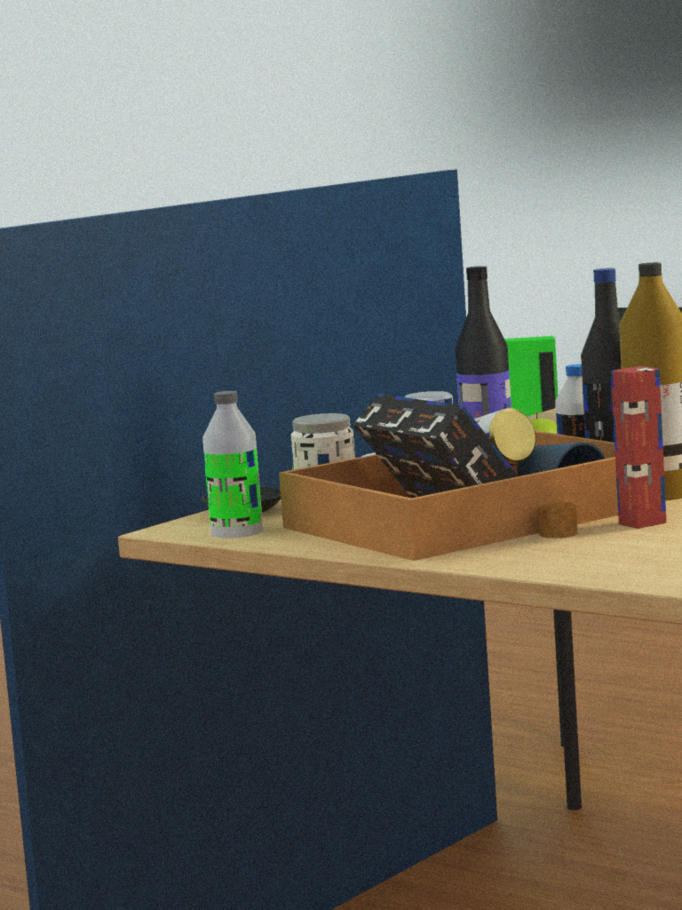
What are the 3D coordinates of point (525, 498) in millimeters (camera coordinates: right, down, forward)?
(230, 55, 2648)

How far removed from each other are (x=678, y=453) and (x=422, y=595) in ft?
3.359

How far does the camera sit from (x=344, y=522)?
268.3cm

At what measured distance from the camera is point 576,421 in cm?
296.1

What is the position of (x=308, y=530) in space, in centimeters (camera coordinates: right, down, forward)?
(-4.2, 9.8, 275.8)

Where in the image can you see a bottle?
[232,472]

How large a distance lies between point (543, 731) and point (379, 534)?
195.8 cm

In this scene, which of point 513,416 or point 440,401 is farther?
point 440,401

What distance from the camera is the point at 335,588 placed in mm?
3557

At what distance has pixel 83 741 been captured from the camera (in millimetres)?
3120

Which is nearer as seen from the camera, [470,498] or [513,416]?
[470,498]

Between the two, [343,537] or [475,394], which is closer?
[343,537]

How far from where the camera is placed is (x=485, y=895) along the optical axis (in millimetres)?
3609

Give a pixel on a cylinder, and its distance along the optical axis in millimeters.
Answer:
(558,520), 2625 millimeters

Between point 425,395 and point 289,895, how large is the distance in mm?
918

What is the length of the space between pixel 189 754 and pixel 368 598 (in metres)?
0.485

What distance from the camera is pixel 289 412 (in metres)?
3.442

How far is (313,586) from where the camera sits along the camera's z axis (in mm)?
3511

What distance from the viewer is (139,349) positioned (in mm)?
3167
